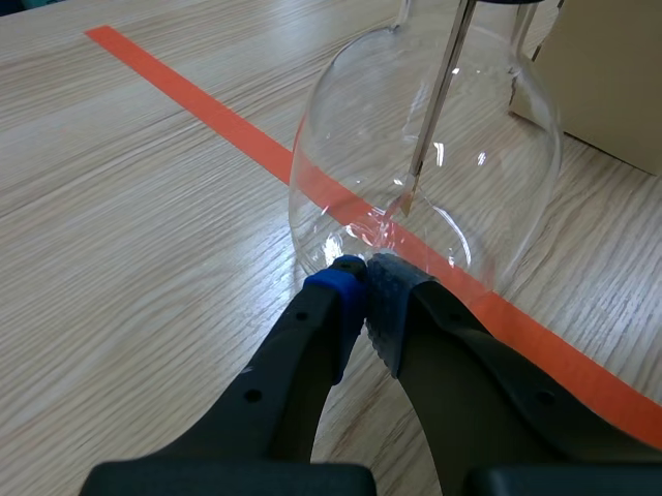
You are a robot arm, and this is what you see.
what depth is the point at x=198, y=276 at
176 millimeters.
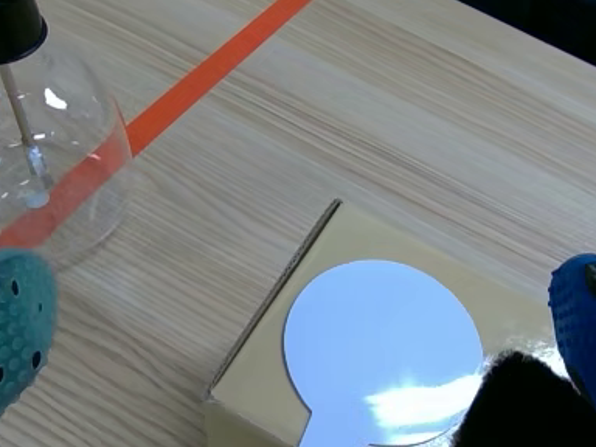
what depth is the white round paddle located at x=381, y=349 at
205 millimeters.
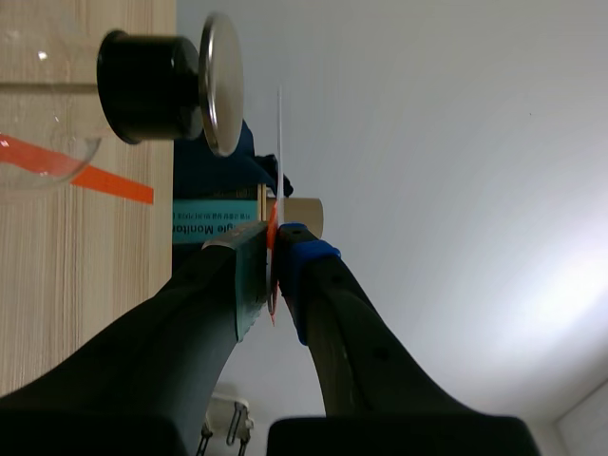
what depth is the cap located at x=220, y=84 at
126 millimeters.
